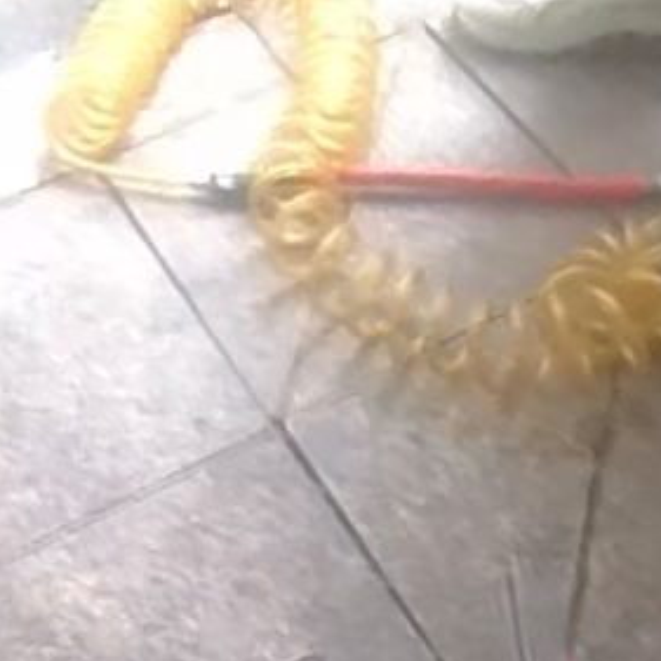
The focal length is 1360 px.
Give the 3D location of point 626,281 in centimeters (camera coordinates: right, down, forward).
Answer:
(18.8, -3.1, 86.0)

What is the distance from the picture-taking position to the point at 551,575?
0.82m

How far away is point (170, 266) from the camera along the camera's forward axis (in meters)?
0.97

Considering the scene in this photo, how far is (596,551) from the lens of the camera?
83.0cm

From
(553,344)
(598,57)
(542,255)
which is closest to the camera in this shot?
(553,344)

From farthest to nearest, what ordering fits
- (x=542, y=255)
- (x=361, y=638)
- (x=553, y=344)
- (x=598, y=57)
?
(x=598, y=57)
(x=542, y=255)
(x=553, y=344)
(x=361, y=638)

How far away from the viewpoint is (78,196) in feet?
3.32

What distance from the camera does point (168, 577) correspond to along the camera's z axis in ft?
2.69

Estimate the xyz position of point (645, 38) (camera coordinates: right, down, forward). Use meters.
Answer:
(0.247, -0.228, 1.060)

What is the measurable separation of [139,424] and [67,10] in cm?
43.4

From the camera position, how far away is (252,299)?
0.94 m

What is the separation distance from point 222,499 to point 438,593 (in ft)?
0.49

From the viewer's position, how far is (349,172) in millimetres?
985

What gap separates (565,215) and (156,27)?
360 millimetres

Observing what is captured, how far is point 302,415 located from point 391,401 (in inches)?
2.33

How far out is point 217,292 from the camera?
3.124 ft

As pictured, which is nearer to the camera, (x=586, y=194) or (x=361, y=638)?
(x=361, y=638)

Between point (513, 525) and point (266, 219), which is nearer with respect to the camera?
point (513, 525)

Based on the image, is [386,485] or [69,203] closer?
[386,485]

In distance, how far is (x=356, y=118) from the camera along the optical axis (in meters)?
1.02

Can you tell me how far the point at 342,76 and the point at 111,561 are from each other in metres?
0.43

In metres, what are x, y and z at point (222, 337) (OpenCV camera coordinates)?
(-0.074, 0.005, 0.935)

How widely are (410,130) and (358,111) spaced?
0.05 metres
